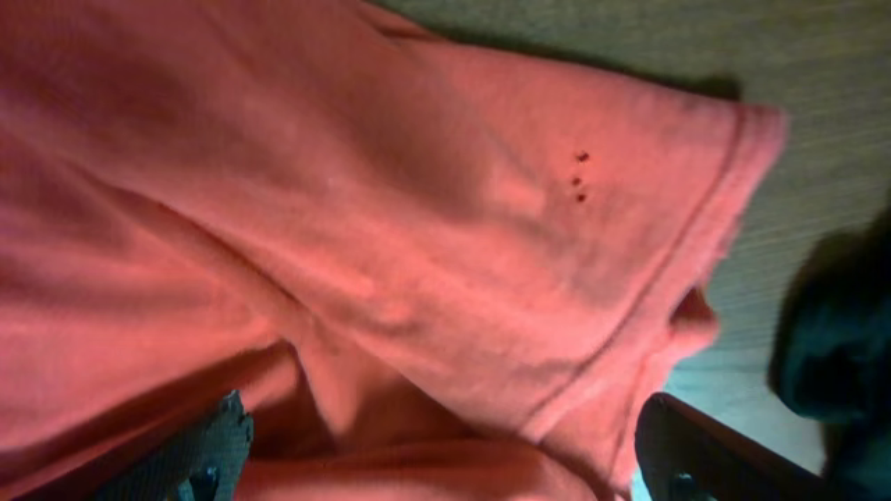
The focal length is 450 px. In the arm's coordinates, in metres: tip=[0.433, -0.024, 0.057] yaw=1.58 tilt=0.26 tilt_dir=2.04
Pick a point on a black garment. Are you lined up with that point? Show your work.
Black garment: at (833, 362)
Where the gripper would land: (399, 297)
Error right in the picture ≈ 0.192 m
Error up in the picture ≈ -0.047 m
Picture right, in the arm's axes = (cos(yaw), sin(yaw)) = (cos(1.58), sin(1.58)) = (-0.009, 1.000)
Picture up, in the arm's axes = (-sin(yaw), cos(yaw)) = (-1.000, -0.009)
Move = error right × picture right + error up × picture up = 0.192 × (-0.009, 1.000) + (-0.047) × (-1.000, -0.009) = (0.045, 0.192) m
Target = tip + move = (0.433, -0.024) + (0.045, 0.192) = (0.478, 0.168) m
Distance to move = √(0.045² + 0.192²) = 0.197 m
Lined up (within 0.02 m)? 0.197 ≥ 0.02, so no
